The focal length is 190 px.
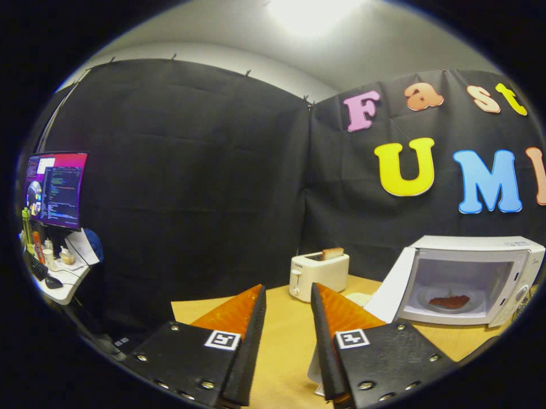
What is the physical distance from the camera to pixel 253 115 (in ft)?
3.32

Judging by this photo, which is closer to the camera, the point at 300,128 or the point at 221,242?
the point at 221,242

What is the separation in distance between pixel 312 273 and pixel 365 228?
478 mm

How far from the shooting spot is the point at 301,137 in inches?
45.73

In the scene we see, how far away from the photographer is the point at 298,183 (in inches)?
44.05

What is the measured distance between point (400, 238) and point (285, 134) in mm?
954

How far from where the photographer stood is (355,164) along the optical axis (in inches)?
37.10

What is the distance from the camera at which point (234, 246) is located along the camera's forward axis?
93.7cm

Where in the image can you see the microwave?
(475,278)

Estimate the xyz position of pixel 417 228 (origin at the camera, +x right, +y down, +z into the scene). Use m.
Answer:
(0.623, 0.113, 0.629)

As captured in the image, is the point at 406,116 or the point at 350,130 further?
the point at 350,130

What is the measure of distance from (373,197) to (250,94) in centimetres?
103.0

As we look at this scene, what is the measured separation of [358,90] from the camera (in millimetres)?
964

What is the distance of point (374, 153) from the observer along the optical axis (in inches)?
33.66

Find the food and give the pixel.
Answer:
[449, 301]

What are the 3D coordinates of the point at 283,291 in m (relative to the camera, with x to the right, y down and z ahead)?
(0.034, 0.380, 0.642)

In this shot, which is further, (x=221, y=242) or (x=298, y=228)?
(x=298, y=228)

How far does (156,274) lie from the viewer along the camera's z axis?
723mm

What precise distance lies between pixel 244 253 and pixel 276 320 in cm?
56.6
